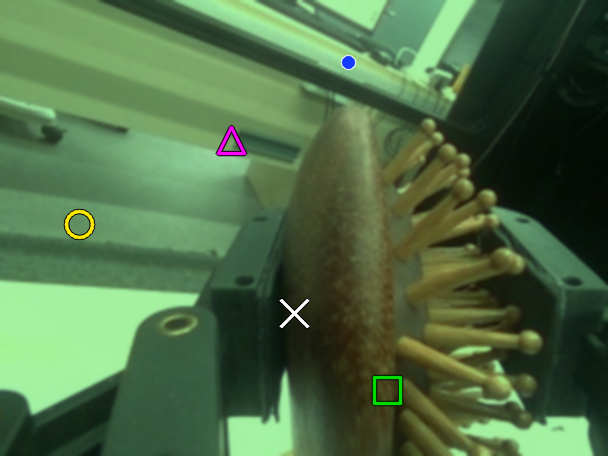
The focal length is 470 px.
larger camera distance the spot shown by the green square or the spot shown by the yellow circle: the spot shown by the yellow circle
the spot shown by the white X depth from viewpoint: 0.08 metres
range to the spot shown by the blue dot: 1.31 metres
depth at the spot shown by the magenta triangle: 1.41 metres
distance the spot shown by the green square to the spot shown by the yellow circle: 1.46 metres
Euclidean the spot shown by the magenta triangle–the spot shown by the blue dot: 0.41 metres
